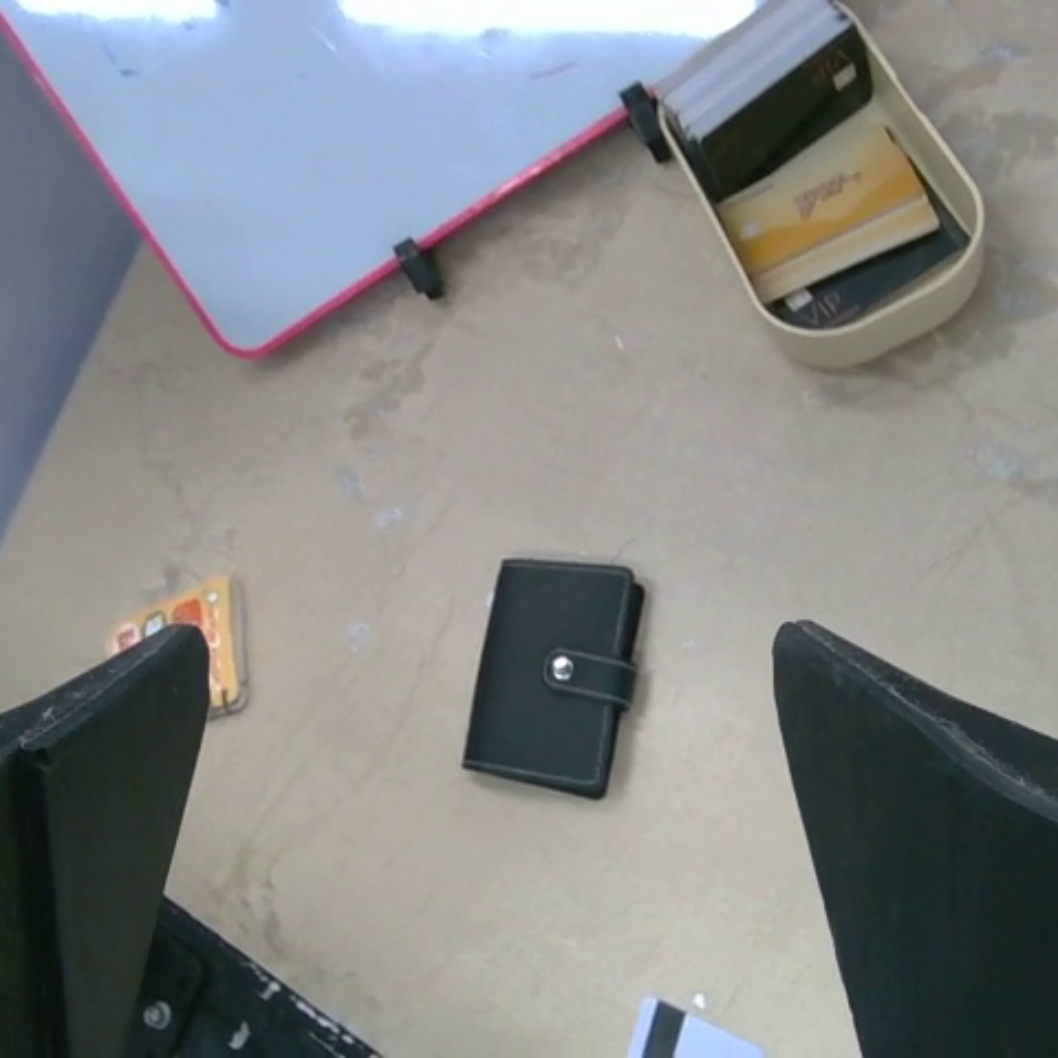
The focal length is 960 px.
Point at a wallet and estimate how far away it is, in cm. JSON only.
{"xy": [554, 684], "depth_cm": 44.8}
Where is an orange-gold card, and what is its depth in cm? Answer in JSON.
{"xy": [210, 600], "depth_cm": 57.3}
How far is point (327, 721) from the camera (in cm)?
52.4
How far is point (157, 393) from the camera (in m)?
0.67
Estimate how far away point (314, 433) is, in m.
0.59
